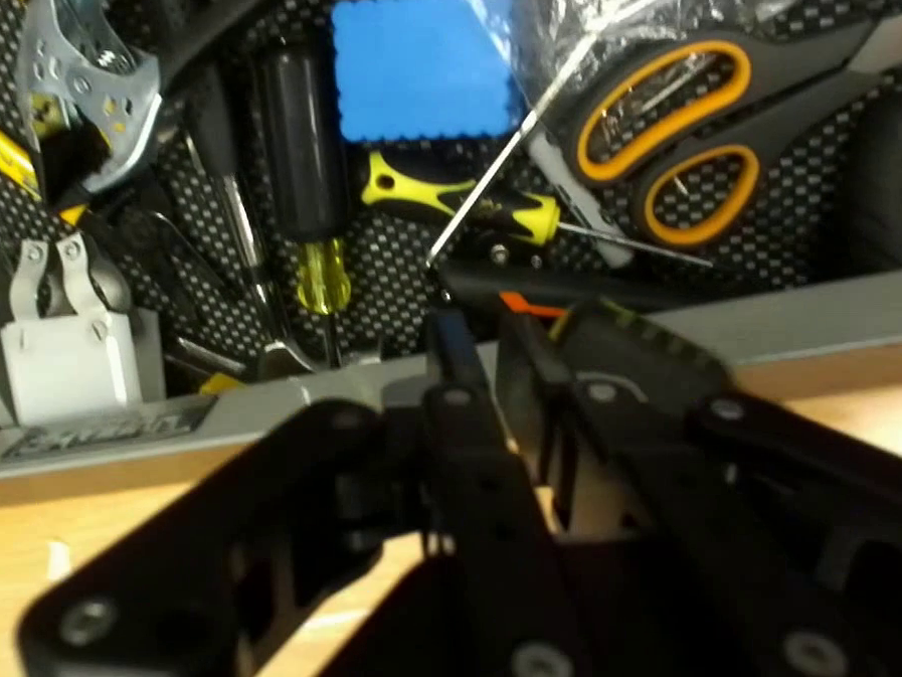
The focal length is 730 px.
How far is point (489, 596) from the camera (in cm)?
7.8
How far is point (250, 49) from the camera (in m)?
0.27
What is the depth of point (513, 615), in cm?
7.5
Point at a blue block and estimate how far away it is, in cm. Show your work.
Location: (420, 65)
Edge pixels: (336, 75), (505, 58)
Size in pixels = √((505 − 336)² + (75 − 58)²) = 170 px
Real size ≈ 5.8 cm
Depth = focal length × real size / size in pixels = 730 × 5.8 / 170 = 24.9 cm
